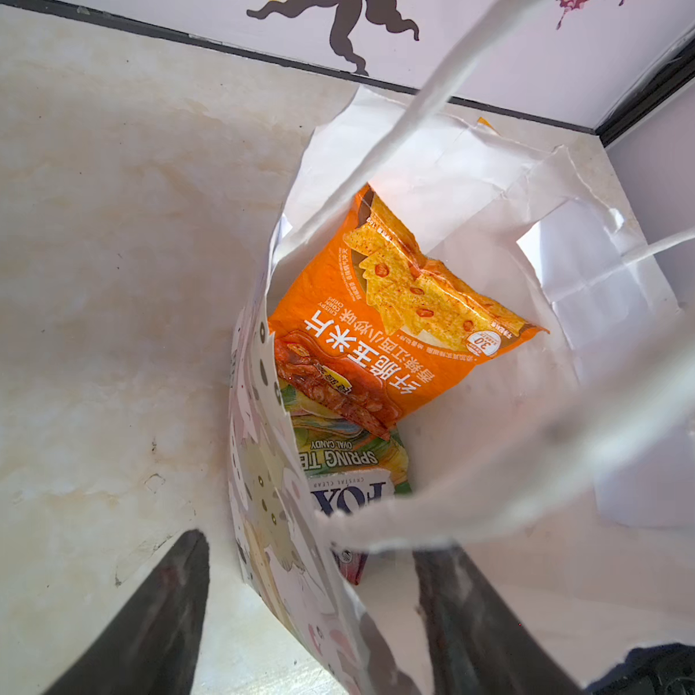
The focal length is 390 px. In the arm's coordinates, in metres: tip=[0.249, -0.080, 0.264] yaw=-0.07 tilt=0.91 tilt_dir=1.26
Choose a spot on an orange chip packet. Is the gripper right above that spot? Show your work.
Orange chip packet: at (383, 329)
Going straight down, the gripper lands at: (307, 555)
Gap right in the picture ≈ 0.082 m
Gap up in the picture ≈ 0.108 m
Picture right, in the arm's axes = (cos(yaw), sin(yaw)) = (cos(-0.07), sin(-0.07)) = (0.998, -0.070)
Picture up, in the arm's axes = (-sin(yaw), cos(yaw)) = (0.070, 0.998)
Move = gap right · picture right + gap up · picture up = 0.082 · (0.998, -0.070) + 0.108 · (0.070, 0.998) = (0.089, 0.102) m
New position = tip + move = (0.249, -0.080) + (0.089, 0.102) = (0.338, 0.022) m
Length of the move = √(0.089² + 0.102²) = 0.135 m
Lined up (within 0.02 m)? 0.135 ≥ 0.02, so no
